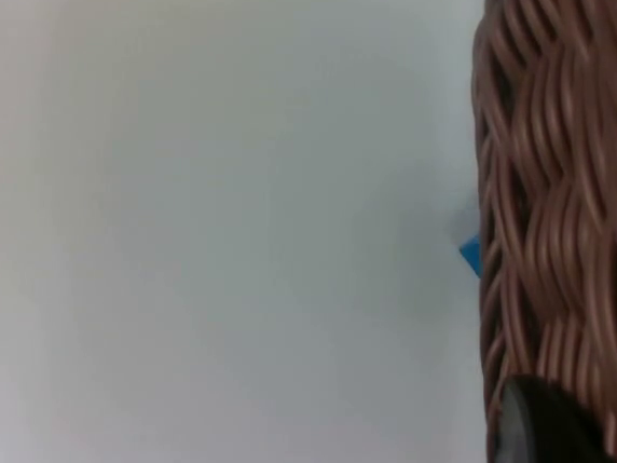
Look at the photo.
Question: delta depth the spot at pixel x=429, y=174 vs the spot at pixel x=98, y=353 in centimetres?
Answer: ~7.8 cm

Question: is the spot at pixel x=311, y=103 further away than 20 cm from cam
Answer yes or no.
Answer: Yes

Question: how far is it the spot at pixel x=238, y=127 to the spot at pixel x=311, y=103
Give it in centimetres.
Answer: ~4.8 cm

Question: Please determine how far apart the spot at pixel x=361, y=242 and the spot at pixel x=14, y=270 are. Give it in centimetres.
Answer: ~18.7 cm

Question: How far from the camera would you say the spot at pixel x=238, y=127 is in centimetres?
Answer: ~38.2 cm

